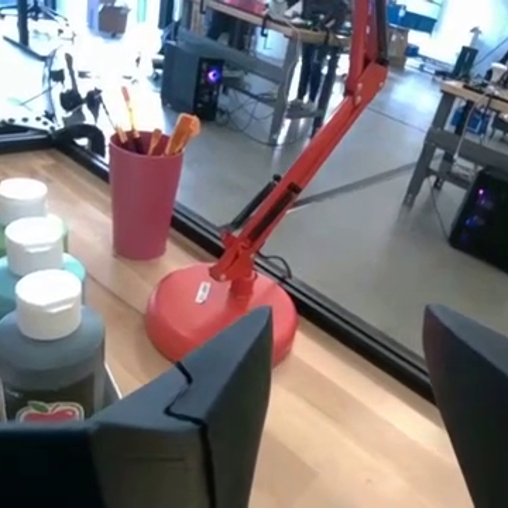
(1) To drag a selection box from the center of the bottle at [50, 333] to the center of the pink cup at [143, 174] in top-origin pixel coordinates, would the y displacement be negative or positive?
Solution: Negative.
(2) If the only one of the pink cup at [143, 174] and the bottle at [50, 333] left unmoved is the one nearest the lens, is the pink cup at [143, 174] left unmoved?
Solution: No.
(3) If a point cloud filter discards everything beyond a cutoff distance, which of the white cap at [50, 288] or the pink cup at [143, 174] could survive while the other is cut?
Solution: The white cap.
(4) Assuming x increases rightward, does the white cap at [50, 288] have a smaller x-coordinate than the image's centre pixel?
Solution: Yes.
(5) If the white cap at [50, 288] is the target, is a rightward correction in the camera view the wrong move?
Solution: Yes.
